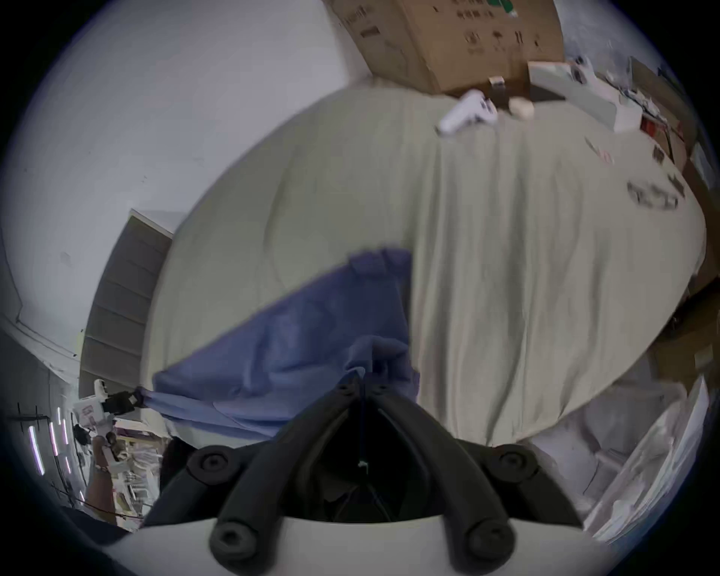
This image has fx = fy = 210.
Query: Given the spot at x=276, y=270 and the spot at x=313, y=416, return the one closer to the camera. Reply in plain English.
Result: Pretty sure it's the spot at x=313, y=416.
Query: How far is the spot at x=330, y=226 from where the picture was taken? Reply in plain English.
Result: The spot at x=330, y=226 sits about 26.1 cm away.
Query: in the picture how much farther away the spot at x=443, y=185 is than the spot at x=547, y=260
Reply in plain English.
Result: Around 7.4 cm deeper.
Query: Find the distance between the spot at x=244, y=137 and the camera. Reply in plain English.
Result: Roughly 74.7 cm from the viewpoint.
